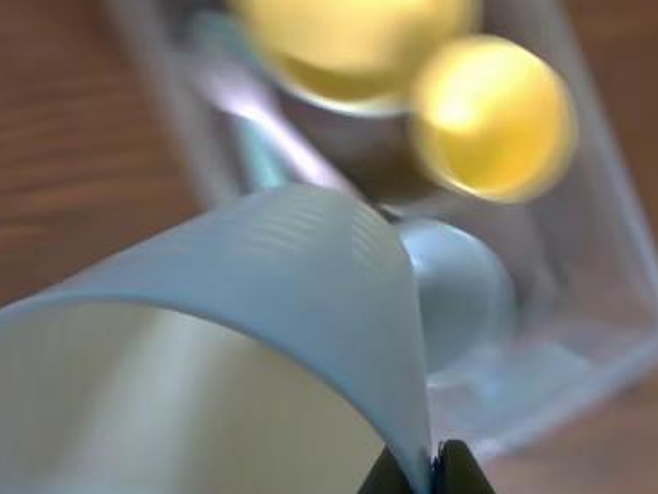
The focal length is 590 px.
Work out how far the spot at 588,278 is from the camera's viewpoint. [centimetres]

38 centimetres.

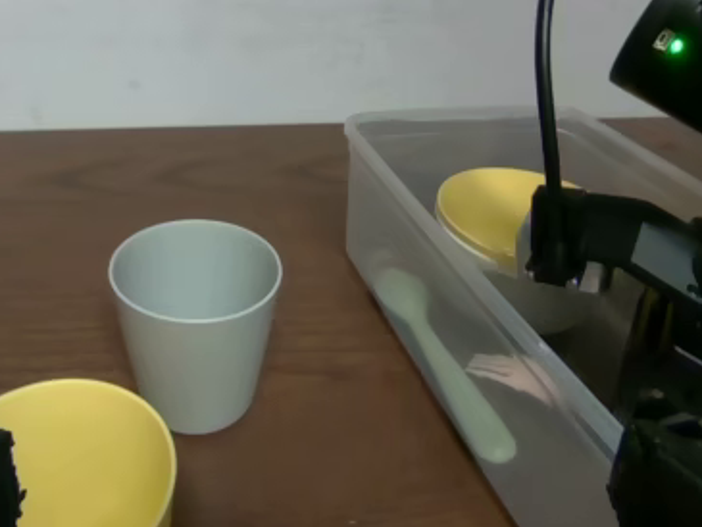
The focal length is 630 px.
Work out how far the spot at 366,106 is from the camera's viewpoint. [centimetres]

63 centimetres.

